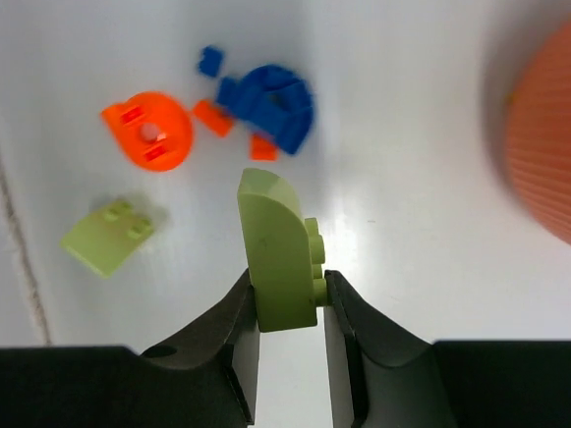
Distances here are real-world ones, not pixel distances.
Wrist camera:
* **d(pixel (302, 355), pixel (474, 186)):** 164 mm.
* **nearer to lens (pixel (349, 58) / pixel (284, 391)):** Pixel (349, 58).
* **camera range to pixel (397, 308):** 262 mm.
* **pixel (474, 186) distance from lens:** 240 mm.
